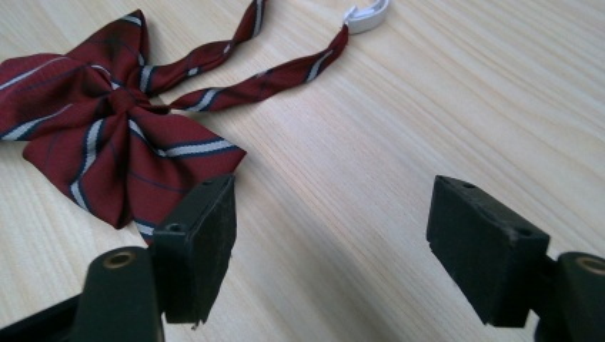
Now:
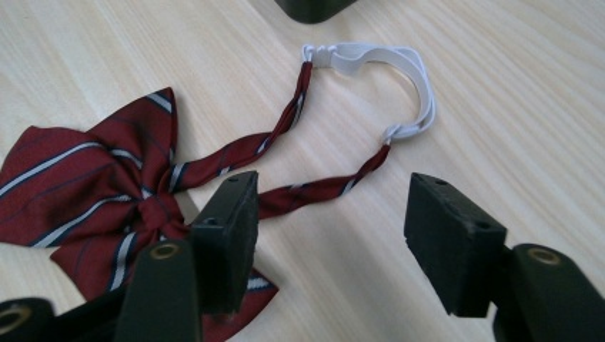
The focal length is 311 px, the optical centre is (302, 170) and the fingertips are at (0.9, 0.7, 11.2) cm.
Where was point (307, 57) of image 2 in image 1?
out of view
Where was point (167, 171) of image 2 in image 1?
[137, 69]
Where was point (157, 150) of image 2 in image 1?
[127, 51]
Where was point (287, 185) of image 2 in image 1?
[253, 76]
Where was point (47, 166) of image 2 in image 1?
[21, 78]
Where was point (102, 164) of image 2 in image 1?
[73, 68]
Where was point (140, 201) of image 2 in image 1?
[110, 93]
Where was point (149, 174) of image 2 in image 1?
[119, 71]
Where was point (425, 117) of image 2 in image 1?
[381, 5]
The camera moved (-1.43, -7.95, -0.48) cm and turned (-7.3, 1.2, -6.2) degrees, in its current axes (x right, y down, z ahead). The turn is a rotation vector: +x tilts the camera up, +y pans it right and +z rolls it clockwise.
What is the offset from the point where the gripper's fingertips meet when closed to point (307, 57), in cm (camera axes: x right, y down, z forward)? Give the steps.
Same point in image 1: out of view, so can't triangulate
Estimated depth: about 17.4 cm
Right of the camera = (x - centre x) * depth / focal length = (307 - 302) * 17.4 / 311 = 0.3 cm
Down from the camera = (y - centre y) * depth / focal length = (57 - 170) * 17.4 / 311 = -6.3 cm
Offset = (right, down, depth) - fingertips = (0.3, -6.3, 17.4) - (0.9, 0.7, 11.2) = (-0.6, -7.0, 6.2) cm
Between the fingers? no
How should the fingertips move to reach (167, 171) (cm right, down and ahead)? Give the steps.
Same point in image 1: (137, 69)
Lens distortion: small
Without the rotation = (137, 69) rotated by (7.3, -1.2, 6.2) degrees = (134, 2)
Disparity in y = 2 - 171 = -169 px
Pixels from centre = 2 - 170 = -168 px
Depth = (focal length * move down - pixels from centre * move ahead) / disparity = (311 * (-7.95) - (-168) * (-0.48)) / (-169) = (-2472.45 - 80.64) / (-169) = -2553.09 / (-169) = 15.1 cm
Right of the camera = (x - centre x) * depth / focal length = (167 - 302) * 15.1 / 311 = -6.6 cm
Down from the camera = (y - centre y) * depth / focal length = (171 - 170) * 15.1 / 311 = 0.0 cm
Offset = (right, down, depth) - fingertips = (-6.6, 0.0, 15.1) - (0.9, 0.7, 11.2) = (-7.5, -0.7, 3.9) cm
Between the fingers? no
